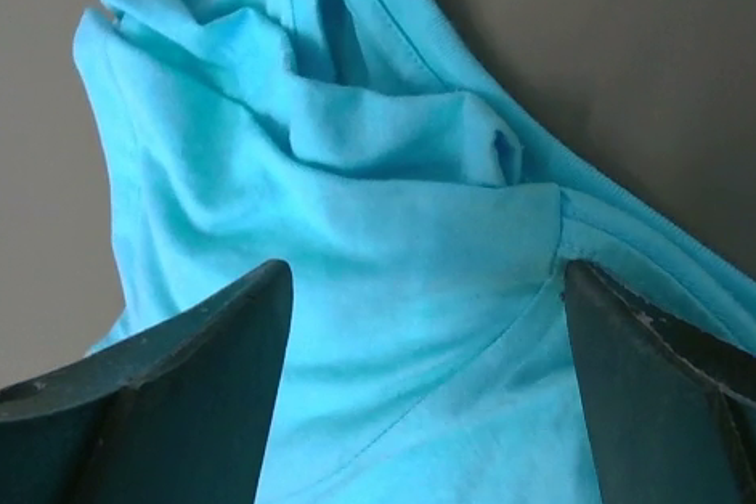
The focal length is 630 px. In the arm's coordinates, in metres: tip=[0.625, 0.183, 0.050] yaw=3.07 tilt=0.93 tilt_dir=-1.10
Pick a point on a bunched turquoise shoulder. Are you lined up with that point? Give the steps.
Bunched turquoise shoulder: at (365, 211)
Going straight down, the gripper lands at: (438, 265)
Error right in the image ≈ -0.018 m
Error up in the image ≈ 0.013 m
Image right, in the arm's axes = (cos(yaw), sin(yaw)) = (cos(3.07), sin(3.07)) = (-0.997, 0.072)
Image up, in the arm's axes = (-sin(yaw), cos(yaw)) = (-0.072, -0.997)
Move = error right · image right + error up · image up = -0.018 · (-0.997, 0.072) + 0.013 · (-0.072, -0.997) = (0.017, -0.014) m
Target = tip + move = (0.625, 0.183) + (0.017, -0.014) = (0.642, 0.169) m
Length of the move = √(0.017² + (-0.014)²) = 0.022 m
Lined up (within 0.02 m)? 0.022 ≥ 0.02, so no
